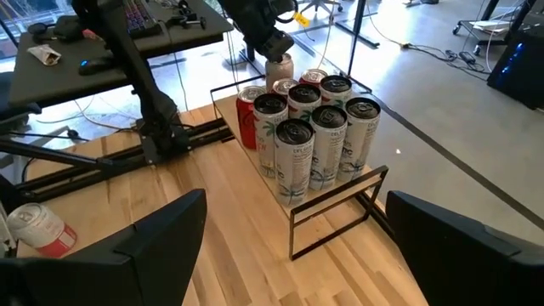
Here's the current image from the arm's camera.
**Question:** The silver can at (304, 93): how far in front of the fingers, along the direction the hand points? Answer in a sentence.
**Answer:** Moving straight along its axis, the tool tip reaches the level of the silver can at (304, 93) after 372 millimetres.

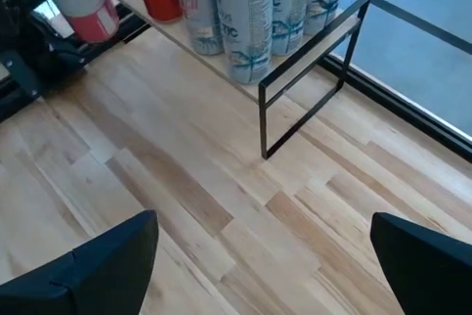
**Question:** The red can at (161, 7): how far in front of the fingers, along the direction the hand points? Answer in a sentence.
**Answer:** Moving straight along its axis, the tool tip reaches the level of the red can at (161, 7) after 396 millimetres.

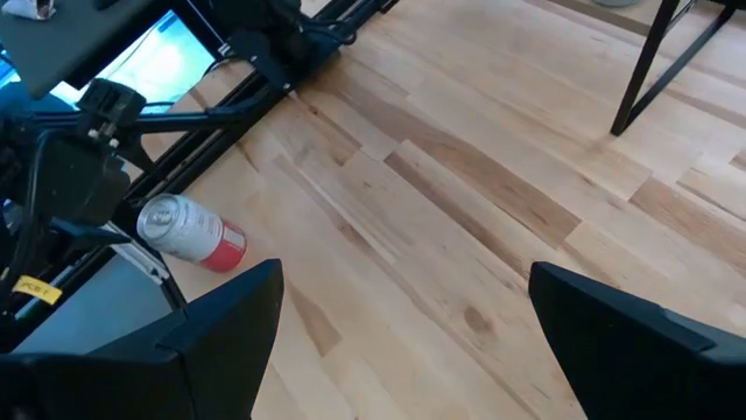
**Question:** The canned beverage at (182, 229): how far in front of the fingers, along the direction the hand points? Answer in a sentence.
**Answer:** Moving straight along its axis, the tool tip reaches the level of the canned beverage at (182, 229) after 274 millimetres.

